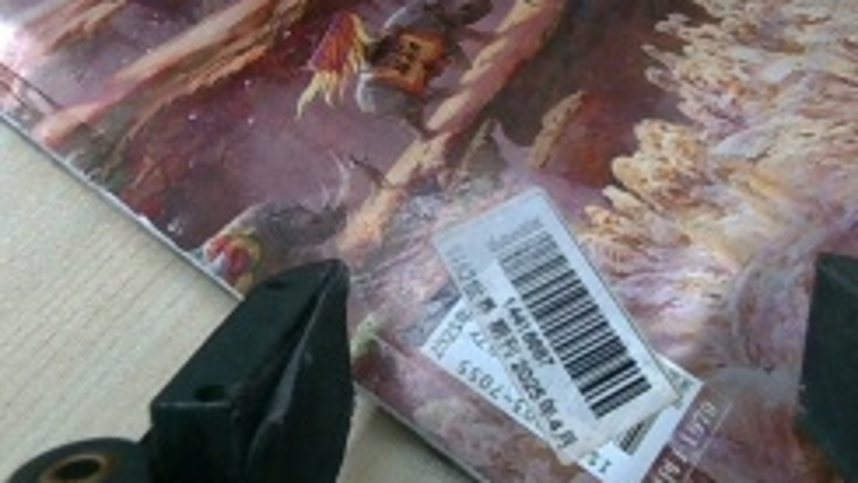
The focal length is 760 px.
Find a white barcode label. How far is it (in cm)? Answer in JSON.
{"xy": [618, 463], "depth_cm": 10.4}
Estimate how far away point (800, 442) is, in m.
0.104
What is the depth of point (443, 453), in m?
0.110
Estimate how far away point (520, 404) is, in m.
0.108
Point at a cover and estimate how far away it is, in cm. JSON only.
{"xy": [670, 61], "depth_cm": 13.3}
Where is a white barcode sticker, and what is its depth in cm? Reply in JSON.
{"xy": [572, 351], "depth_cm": 11.0}
